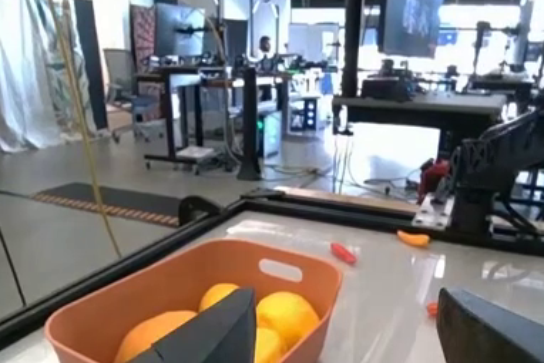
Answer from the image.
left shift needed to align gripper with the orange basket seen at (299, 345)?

Yes.

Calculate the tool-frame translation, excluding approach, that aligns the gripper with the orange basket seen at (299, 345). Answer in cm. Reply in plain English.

The in-plane displacement from the gripper axis to the orange basket seen at (299, 345) amounts to 1.5 cm to the left and 13.7 cm down.

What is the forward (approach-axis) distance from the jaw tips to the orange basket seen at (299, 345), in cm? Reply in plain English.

Depth-wise, along the approach, the orange basket seen at (299, 345) lies in front of the fingers by 19.7 cm.

